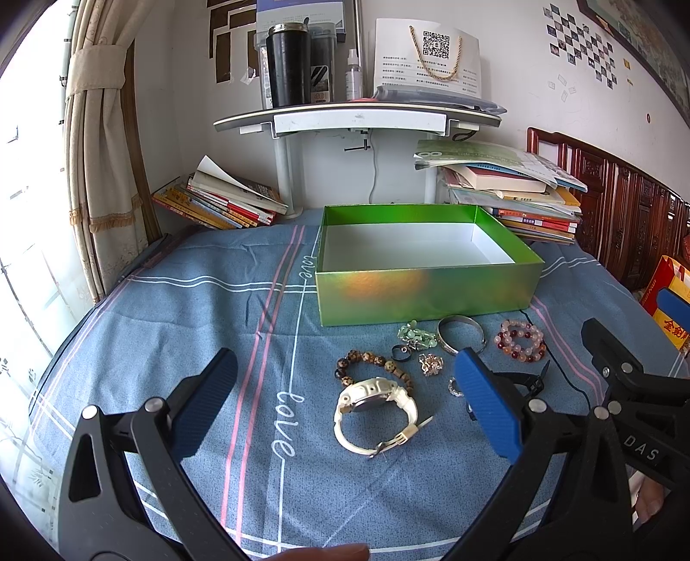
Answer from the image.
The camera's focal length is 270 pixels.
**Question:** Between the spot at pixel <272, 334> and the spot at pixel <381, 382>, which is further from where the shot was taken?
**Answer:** spot at pixel <272, 334>

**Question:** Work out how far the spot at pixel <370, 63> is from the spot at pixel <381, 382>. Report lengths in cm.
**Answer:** 57.0

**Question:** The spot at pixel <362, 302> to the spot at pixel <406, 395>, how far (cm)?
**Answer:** 11.3

